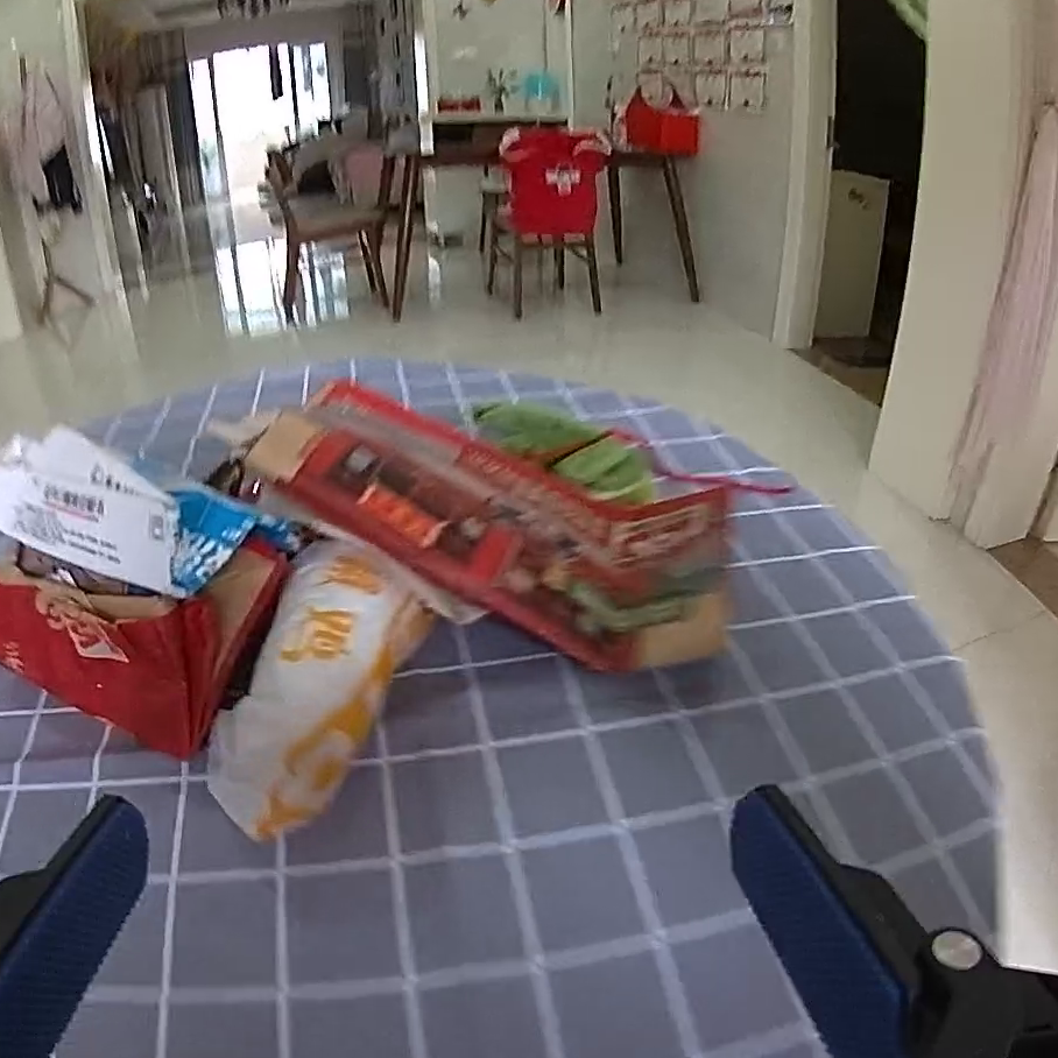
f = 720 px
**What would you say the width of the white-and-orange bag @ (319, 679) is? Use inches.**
1.5 in

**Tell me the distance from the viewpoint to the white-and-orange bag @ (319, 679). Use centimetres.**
18.8 cm

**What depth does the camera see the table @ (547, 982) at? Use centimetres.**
15.4 cm

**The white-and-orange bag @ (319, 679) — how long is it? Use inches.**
3.6 in

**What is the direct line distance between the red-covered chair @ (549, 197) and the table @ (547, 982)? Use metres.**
2.898 m

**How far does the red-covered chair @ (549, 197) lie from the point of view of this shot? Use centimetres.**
249.6 cm

